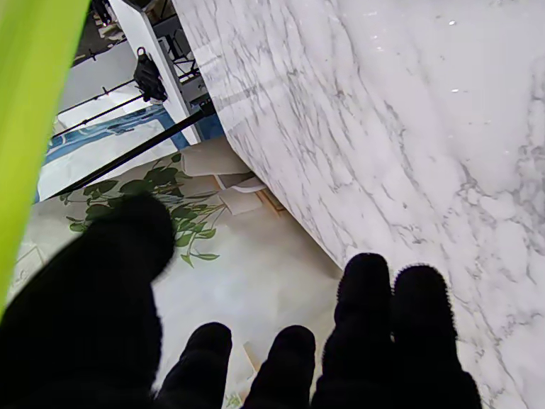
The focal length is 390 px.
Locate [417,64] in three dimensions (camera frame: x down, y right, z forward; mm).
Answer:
(-76, 79, 221)

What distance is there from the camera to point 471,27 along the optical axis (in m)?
0.179

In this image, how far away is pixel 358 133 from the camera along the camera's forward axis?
324 millimetres

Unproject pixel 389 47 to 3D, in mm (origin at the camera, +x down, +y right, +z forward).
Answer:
(-92, 68, 238)

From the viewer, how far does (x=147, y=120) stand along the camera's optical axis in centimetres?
266.5

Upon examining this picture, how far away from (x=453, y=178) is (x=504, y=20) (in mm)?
98

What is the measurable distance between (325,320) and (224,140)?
0.529m

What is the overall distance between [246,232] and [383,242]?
33.6cm

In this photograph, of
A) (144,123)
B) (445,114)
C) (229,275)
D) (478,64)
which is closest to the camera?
(478,64)

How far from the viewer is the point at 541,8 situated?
0.149m

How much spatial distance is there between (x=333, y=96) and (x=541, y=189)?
0.600 ft

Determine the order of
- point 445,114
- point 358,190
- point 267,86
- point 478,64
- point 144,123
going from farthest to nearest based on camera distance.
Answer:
point 144,123 > point 267,86 > point 358,190 > point 445,114 > point 478,64

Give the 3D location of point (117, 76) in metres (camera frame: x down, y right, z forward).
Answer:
(-1.080, -1.323, 3.266)

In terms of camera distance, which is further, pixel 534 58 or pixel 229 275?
pixel 229 275

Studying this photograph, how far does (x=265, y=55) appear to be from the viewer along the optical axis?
43.1 centimetres

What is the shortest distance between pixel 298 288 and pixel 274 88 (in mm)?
324

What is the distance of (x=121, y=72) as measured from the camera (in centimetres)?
326.7

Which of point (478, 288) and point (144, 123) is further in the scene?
point (144, 123)

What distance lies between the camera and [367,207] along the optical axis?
377 millimetres

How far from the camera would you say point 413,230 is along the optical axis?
317 millimetres

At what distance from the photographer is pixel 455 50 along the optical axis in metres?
0.193

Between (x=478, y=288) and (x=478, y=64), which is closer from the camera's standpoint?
(x=478, y=64)

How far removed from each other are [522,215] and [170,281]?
22.31 inches
